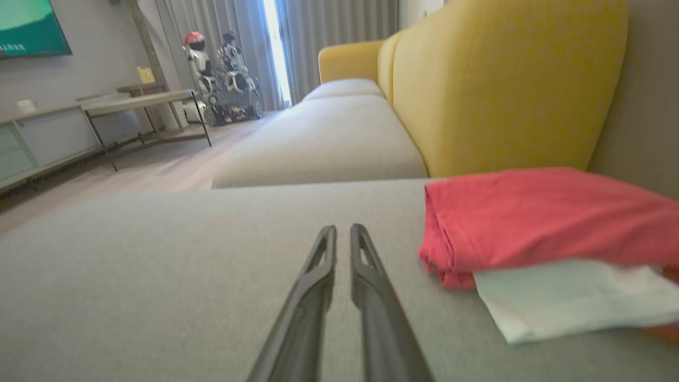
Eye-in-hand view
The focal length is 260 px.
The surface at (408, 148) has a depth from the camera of six hundred eighty-three millimetres.
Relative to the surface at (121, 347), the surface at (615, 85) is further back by two hundred thirty-eight millimetres.
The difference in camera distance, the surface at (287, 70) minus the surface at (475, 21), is three thousand eight millimetres.
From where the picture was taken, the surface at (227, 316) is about two hundred seventeen millimetres away.
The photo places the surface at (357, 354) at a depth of one hundred eighty millimetres.
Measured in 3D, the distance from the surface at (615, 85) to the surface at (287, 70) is three thousand six hundred thirty-two millimetres.
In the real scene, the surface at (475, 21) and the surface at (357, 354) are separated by five hundred forty-nine millimetres, point to point.
